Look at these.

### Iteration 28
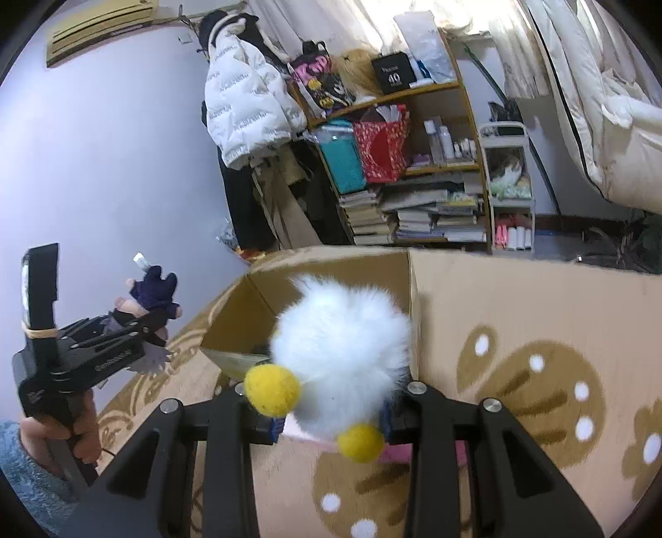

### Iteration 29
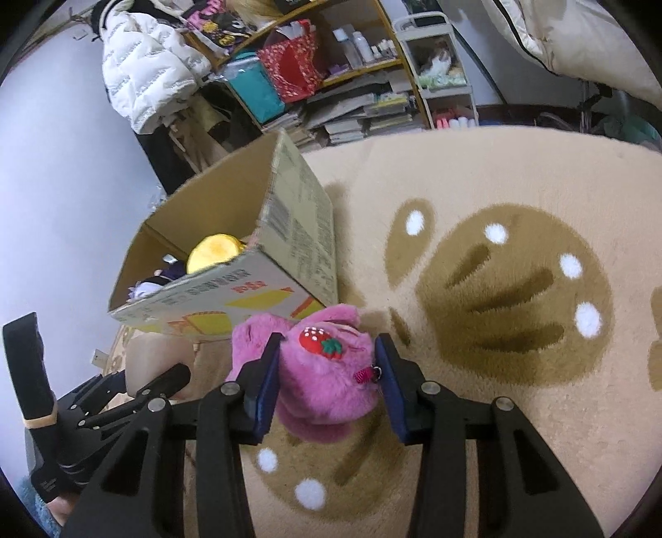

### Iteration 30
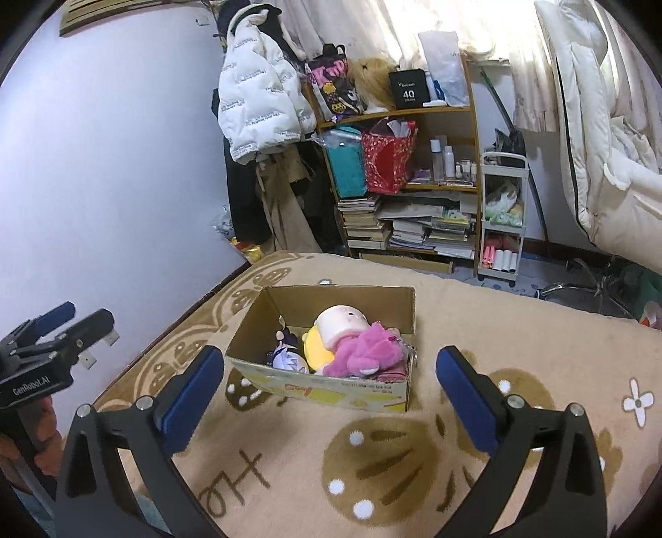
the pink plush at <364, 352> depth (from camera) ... 0.27 metres.
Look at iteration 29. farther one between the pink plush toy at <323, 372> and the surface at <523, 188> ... The surface at <523, 188>.
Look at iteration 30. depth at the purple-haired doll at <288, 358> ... 0.33 metres.
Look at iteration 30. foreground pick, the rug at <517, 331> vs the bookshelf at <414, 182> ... The rug.
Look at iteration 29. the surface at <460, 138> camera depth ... 0.28 metres.
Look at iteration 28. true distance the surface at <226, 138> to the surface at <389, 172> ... 0.65 metres.
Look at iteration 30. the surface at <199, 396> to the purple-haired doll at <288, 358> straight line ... 0.26 metres.
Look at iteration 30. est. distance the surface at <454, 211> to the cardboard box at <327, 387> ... 1.03 metres.
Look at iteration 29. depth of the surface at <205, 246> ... 0.28 metres.
